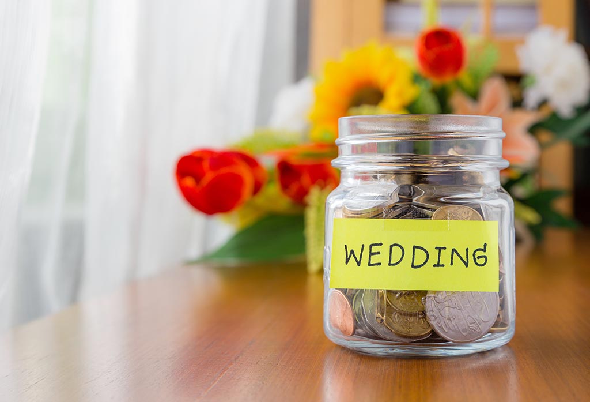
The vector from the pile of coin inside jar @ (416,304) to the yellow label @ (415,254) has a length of 0.02 m.
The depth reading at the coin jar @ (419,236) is 0.43 m.
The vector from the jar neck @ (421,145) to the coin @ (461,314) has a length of 0.07 m.
